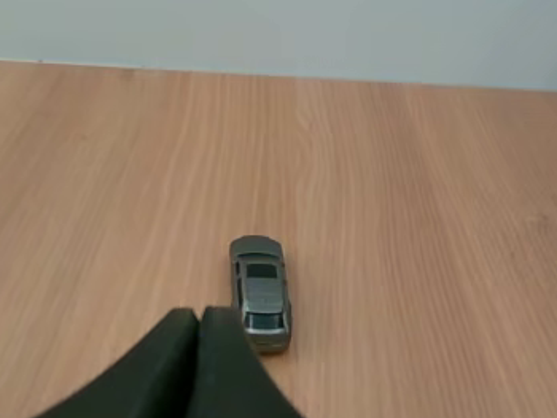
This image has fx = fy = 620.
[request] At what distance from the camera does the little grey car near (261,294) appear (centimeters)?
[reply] 27.3 centimeters
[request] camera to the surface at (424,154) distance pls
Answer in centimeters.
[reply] 40.4 centimeters
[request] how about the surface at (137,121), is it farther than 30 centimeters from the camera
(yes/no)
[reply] yes
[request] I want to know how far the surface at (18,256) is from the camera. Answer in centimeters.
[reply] 31.1 centimeters
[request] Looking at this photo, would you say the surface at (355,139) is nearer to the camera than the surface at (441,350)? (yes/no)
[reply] no
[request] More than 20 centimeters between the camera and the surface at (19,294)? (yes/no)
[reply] yes
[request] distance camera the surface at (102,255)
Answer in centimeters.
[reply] 31.5 centimeters
